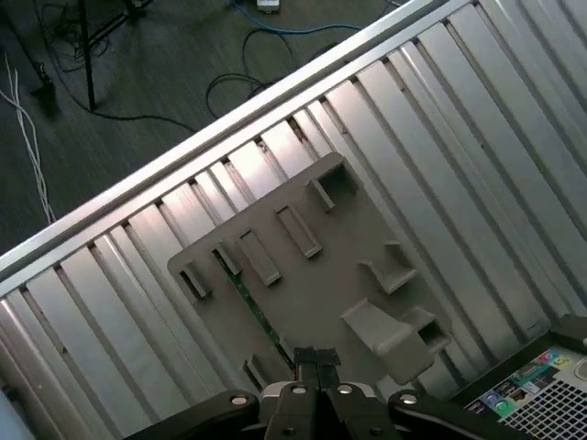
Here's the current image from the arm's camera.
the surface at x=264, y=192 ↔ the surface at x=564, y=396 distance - 13 inches
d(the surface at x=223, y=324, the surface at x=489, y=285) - 11 inches
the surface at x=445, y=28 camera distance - 15 inches
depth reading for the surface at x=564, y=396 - 12 inches
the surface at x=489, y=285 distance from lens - 15 inches
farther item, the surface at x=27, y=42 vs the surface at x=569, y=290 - the surface at x=27, y=42
